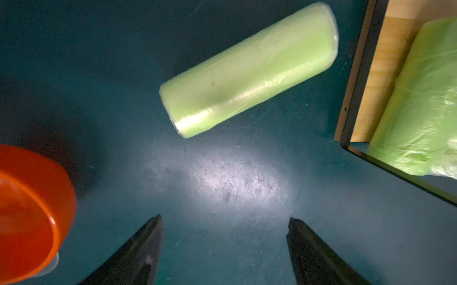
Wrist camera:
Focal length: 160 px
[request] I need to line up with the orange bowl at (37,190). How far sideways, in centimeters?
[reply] For the orange bowl at (37,190): 13.3 cm to the left.
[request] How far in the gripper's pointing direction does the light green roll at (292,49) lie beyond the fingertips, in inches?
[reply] Roughly 2.8 in ahead of the tips.
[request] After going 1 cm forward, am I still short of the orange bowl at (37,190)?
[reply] yep
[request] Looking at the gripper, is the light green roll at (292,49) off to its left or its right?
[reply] I'm going with right.
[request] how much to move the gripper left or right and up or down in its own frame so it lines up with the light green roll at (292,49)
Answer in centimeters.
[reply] The alignment correction needed for the light green roll at (292,49) in the tool frame is 4.9 cm to the right and 8.9 cm up.
